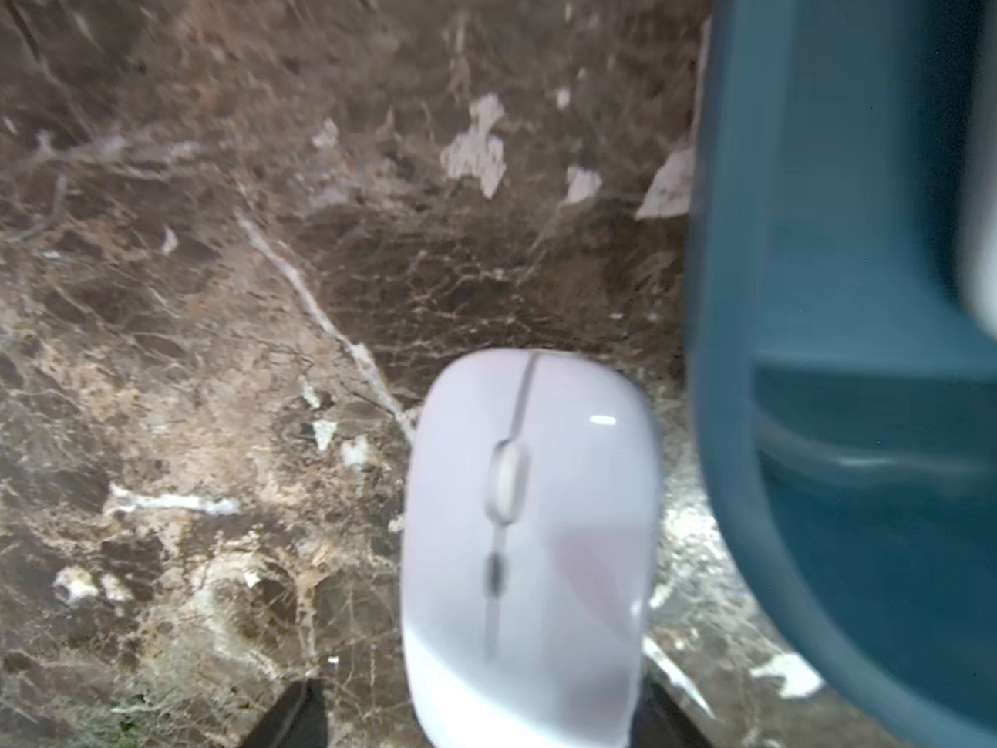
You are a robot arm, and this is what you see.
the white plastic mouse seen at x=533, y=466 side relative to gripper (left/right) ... Right
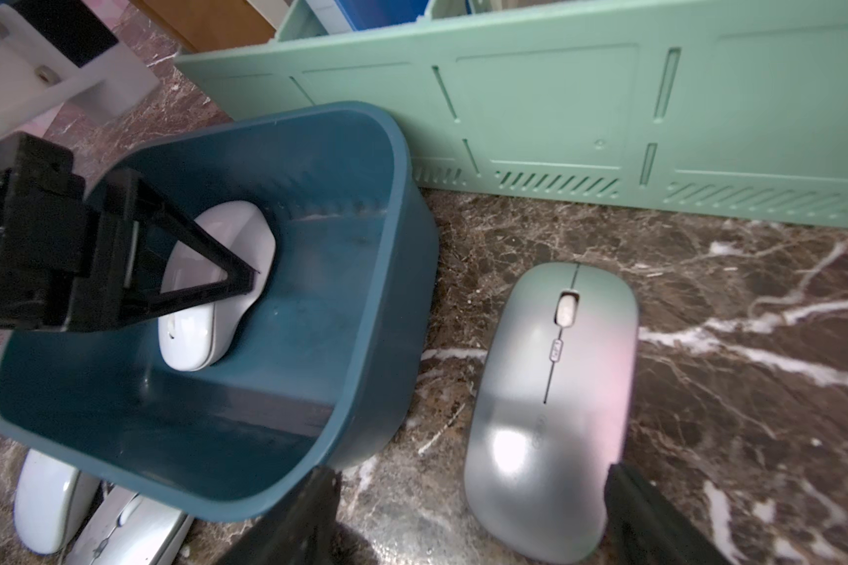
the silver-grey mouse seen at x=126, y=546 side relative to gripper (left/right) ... Left
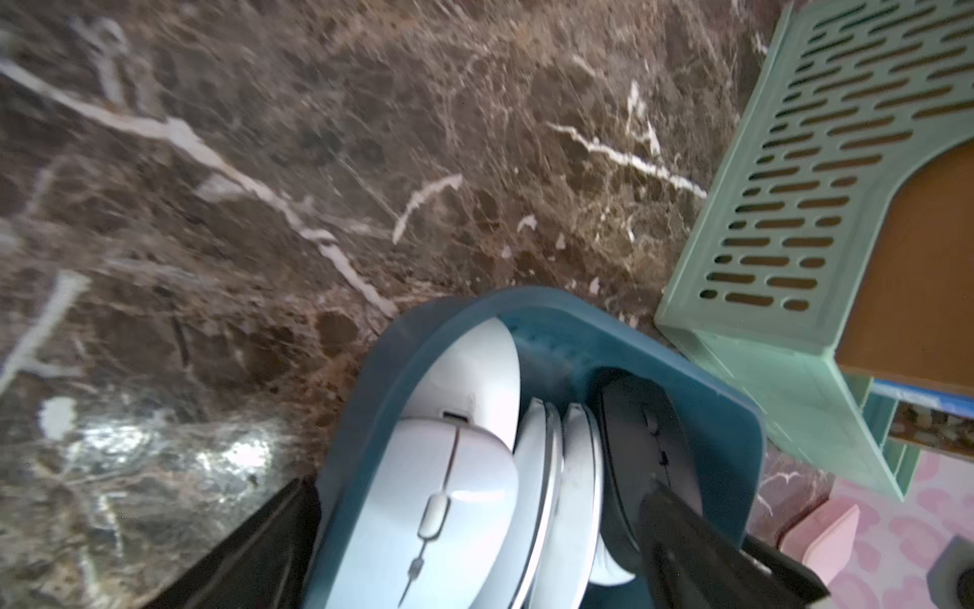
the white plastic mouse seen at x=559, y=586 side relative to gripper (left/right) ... Right
